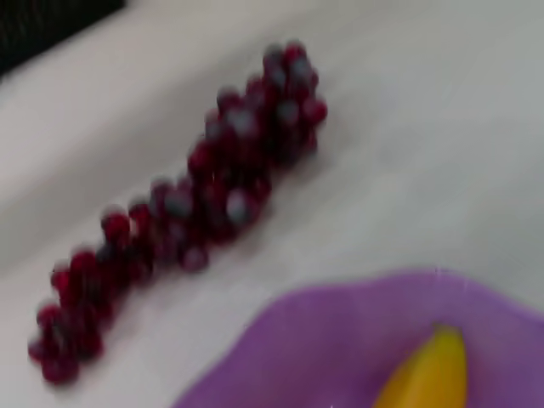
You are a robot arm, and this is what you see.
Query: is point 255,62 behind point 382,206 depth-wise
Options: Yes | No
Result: Yes
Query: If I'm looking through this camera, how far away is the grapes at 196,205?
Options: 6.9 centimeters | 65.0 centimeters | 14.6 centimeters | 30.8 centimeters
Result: 30.8 centimeters
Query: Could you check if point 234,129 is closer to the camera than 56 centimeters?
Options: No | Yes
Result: Yes
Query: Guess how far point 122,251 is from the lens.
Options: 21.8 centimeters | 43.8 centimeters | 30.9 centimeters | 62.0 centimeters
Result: 30.9 centimeters
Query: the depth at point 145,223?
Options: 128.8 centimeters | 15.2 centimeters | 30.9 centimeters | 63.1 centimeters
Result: 30.9 centimeters
